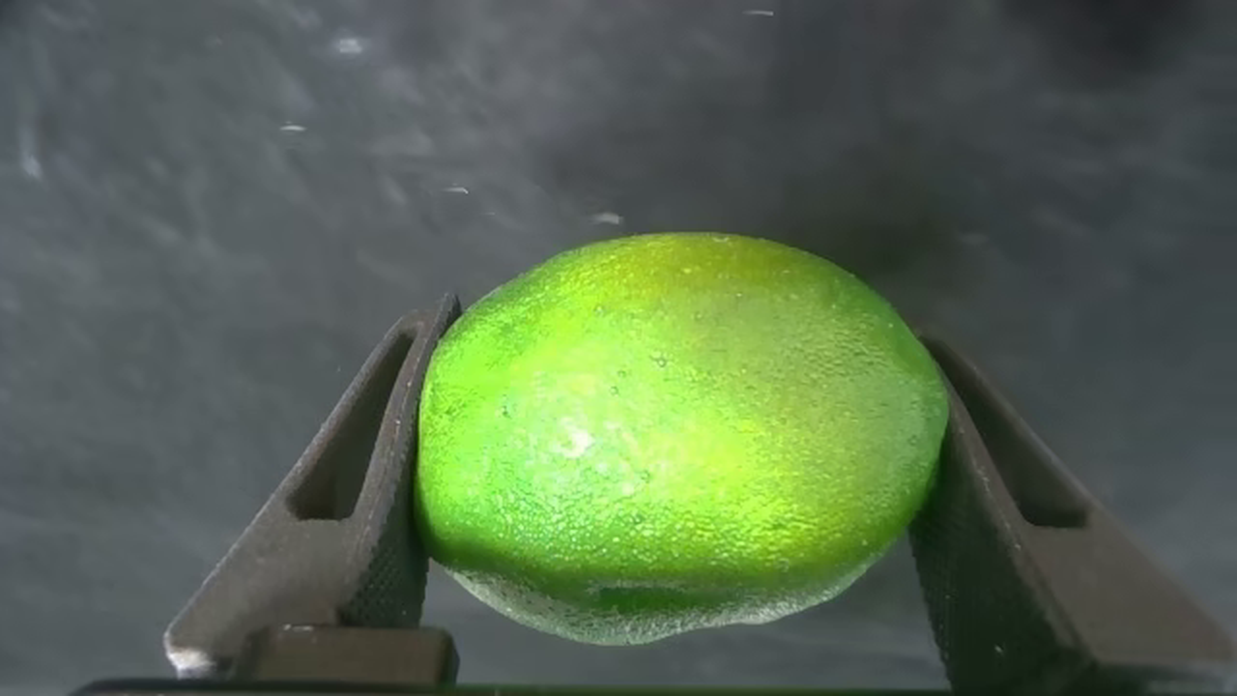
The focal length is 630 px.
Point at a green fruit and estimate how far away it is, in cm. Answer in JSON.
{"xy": [685, 412], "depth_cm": 7.5}
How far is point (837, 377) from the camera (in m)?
0.079
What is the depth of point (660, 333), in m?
0.079
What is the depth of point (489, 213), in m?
0.143
